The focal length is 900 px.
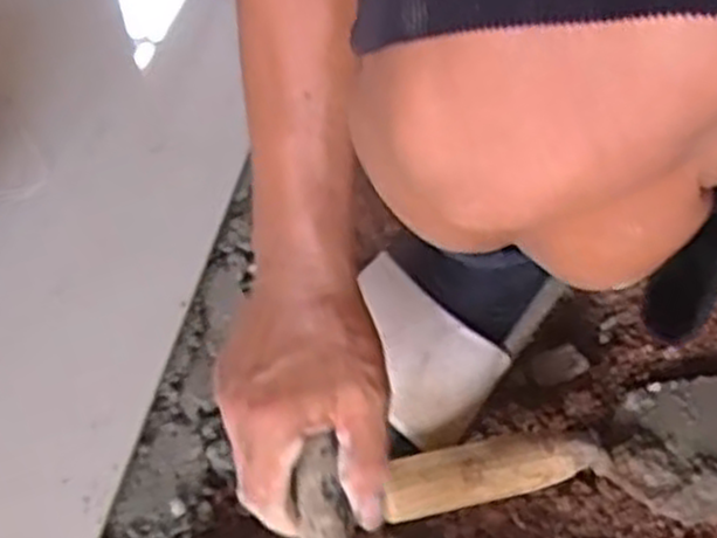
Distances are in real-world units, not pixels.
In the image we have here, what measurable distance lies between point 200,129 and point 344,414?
1.027 feet

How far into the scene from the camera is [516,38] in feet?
0.652

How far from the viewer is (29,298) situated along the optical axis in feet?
1.864

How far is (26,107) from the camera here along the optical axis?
0.642 meters

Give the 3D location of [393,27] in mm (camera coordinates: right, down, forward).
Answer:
(9, -60, 225)

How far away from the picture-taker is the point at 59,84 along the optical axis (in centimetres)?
65.5

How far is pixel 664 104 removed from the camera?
0.659 ft

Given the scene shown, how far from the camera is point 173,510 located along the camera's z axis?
512 millimetres

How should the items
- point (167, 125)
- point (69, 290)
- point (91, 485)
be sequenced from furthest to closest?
point (167, 125) → point (69, 290) → point (91, 485)

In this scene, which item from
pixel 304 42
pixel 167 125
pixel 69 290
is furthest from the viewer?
pixel 167 125

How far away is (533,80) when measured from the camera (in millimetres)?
204

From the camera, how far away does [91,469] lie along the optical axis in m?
0.510

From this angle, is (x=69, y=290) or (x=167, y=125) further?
(x=167, y=125)

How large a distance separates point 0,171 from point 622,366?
0.433m

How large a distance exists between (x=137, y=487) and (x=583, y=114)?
15.37 inches

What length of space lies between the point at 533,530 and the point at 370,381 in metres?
0.200

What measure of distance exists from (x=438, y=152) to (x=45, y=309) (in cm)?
40.5

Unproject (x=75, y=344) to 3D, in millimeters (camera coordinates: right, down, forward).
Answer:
(-175, 46, 558)

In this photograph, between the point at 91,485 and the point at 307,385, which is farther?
the point at 91,485

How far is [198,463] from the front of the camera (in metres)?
0.531

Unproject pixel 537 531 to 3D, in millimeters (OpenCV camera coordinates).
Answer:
(108, 158, 545)

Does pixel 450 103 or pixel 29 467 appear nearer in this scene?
pixel 450 103

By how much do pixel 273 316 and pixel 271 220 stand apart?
0.146 ft
